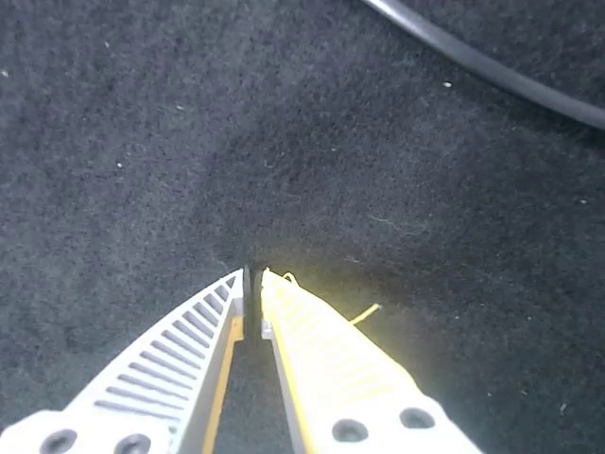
Q1. Judging by depth only, is the point at (112, 390) nearer to the viewer than the point at (462, 194)?
A1. Yes

Q2. Is distance camera to the point at (477, 211) smaller than 3 in?
A2. No

Q3. I need to know: is the point at (536, 272) nearer the camera than the point at (140, 363) is?
A3. No

Q4. camera to the point at (539, 45) distance pls
(in inches) Tell me briefly.
A4. Roughly 4.1 in from the viewpoint.

Q5. Depth estimate for the point at (99, 44), please. (in inches) Tell me briefly.
A5. Looks like 4.4 in.

